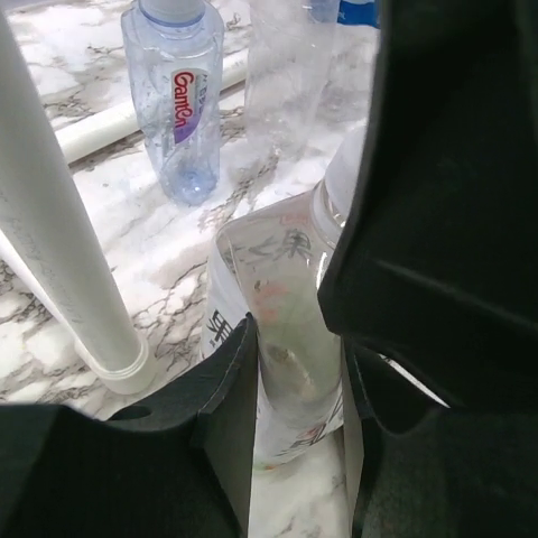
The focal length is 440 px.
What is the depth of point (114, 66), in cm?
43.5
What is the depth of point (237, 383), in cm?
9.4
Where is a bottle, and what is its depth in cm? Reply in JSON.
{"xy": [173, 36], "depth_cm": 23.2}
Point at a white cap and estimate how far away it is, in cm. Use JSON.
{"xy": [342, 173], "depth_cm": 10.8}
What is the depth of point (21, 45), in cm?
42.6
